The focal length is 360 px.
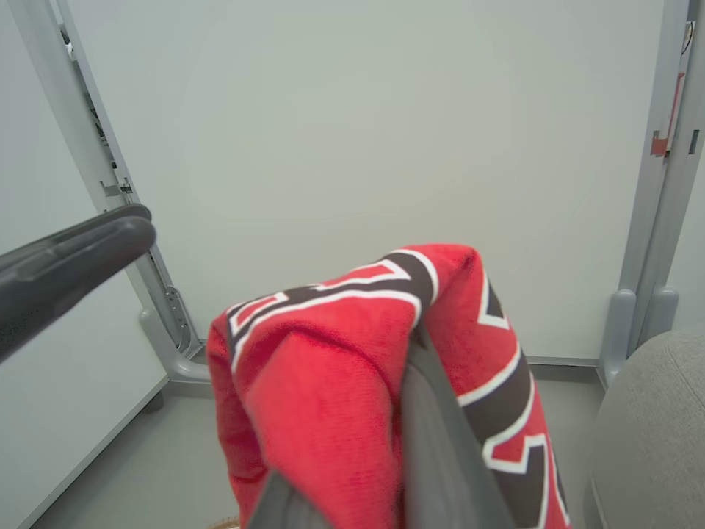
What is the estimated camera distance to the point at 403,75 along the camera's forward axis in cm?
54.6

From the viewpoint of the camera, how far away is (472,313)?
4.07 inches

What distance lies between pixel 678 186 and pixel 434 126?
1.249ft

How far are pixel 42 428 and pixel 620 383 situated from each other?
2.758 ft

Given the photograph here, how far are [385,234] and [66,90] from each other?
60.3 centimetres

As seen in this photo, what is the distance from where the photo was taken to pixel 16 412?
549mm

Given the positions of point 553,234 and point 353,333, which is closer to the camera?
point 353,333

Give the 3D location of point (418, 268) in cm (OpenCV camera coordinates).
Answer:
(1.8, 0.1, 9.6)

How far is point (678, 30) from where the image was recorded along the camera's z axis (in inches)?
17.14

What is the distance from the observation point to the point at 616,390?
0.40 m

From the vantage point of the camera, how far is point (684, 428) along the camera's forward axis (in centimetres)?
28.7

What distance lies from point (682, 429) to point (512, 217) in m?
0.38

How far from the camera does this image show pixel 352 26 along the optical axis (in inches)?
20.85

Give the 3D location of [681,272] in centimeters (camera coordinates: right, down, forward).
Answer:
(54.5, 1.4, 56.1)

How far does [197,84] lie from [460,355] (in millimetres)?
699

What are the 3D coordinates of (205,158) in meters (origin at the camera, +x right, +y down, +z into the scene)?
(-0.281, -0.205, 0.705)

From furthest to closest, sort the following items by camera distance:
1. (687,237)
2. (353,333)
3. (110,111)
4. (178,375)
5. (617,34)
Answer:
(178,375) → (110,111) → (687,237) → (617,34) → (353,333)

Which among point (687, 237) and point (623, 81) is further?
point (687, 237)

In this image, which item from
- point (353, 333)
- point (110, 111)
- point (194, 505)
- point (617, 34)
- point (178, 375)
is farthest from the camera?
point (178, 375)

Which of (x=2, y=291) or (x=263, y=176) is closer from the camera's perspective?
(x=2, y=291)

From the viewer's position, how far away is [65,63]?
60.9 centimetres

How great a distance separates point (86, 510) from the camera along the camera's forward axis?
0.65m

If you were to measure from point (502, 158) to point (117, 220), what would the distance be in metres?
0.55
